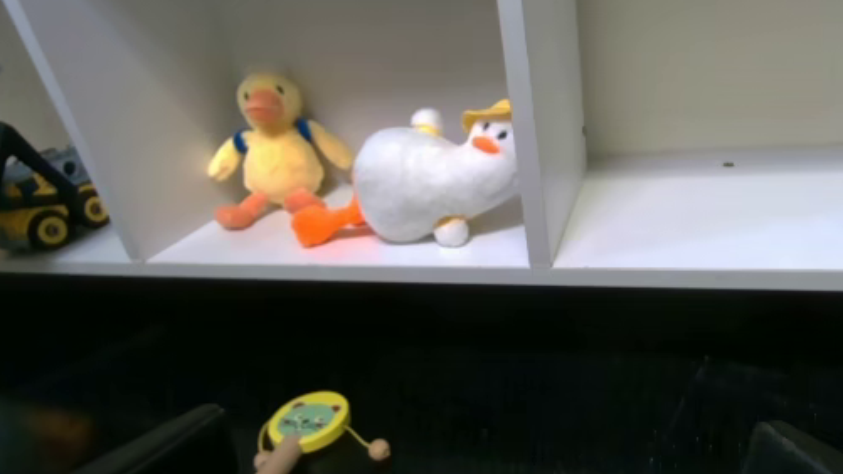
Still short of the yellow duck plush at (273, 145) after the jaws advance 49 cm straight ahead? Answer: No.
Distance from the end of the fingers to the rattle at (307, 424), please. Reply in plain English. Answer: The rattle at (307, 424) is located 28.3 cm from the end effector's fingertips.
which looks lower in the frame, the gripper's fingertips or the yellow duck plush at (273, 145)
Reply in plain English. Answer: In the frame, the gripper's fingertips appear lower than the yellow duck plush at (273, 145).
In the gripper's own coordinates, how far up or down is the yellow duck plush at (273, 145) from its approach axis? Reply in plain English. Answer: The gripper's vertical error to the yellow duck plush at (273, 145), expressed in its own frame, is 6.4 cm down.
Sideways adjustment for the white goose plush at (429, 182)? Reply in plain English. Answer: To line the gripper up with the white goose plush at (429, 182), it needs to move 4.7 cm to the left.
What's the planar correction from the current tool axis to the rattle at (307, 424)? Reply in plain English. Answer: The sideways and vertical offset from the gripper's axis to the rattle at (307, 424) is 12.3 cm to the left and 18.5 cm down.
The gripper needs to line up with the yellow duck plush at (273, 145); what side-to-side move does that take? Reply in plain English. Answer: The sideways correction needed to align the end effector with the yellow duck plush at (273, 145) is 19.3 cm to the left.
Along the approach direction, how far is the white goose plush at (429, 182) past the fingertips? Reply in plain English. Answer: Ignoring sideways offset, the white goose plush at (429, 182) is ahead of the fingertips along the tool axis by 25.2 cm.
